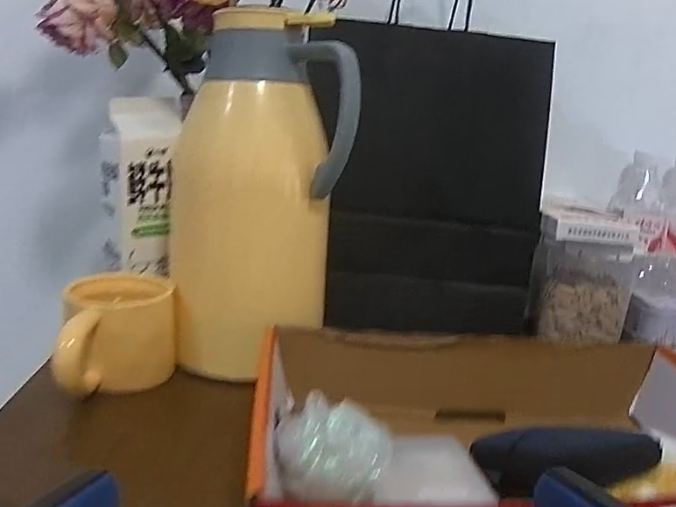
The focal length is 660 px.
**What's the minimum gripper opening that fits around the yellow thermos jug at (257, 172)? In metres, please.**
I'd estimate 0.133 metres.

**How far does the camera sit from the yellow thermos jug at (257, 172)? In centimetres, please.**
Roughly 50.8 centimetres.

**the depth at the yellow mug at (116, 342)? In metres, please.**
Around 0.502 metres.

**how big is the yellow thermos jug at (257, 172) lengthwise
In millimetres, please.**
That's around 311 millimetres.

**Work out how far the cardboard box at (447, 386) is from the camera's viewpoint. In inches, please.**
The camera is 19.9 inches from the cardboard box at (447, 386).

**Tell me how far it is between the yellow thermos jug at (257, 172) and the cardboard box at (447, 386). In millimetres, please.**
They're about 225 millimetres apart.

